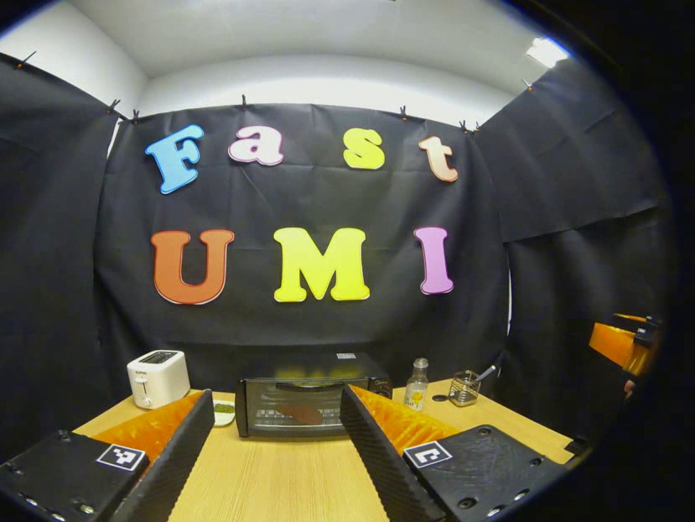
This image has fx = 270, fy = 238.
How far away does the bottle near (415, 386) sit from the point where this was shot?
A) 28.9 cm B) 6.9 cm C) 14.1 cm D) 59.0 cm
D)
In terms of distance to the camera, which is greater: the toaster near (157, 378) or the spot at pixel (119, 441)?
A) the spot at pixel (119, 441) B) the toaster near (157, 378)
B)
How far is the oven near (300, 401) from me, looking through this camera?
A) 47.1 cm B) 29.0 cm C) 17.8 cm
A)
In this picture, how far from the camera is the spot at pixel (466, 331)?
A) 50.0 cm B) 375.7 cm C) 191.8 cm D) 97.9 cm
D)
